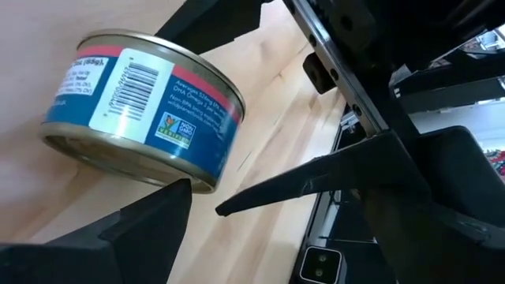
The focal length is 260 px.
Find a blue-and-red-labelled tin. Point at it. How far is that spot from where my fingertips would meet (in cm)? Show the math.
Where the fingertips would meet: pixel (278, 189), depth ≈ 11.0 cm
Blue-and-red-labelled tin: pixel (144, 117), depth ≈ 8.9 cm
Forward = object depth − fingertip depth = 8.9 − 11.0 = -2.1 cm
Right of the fingertips ≈ -4.8 cm
Down from the fingertips ≈ -2.9 cm
Total distance = √(forward² + right² + down²) = √((-2.1)² + (-4.8)² + (-2.9)²) = 6.0 cm
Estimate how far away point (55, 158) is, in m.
0.128
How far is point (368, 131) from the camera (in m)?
0.119
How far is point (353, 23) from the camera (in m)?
0.106
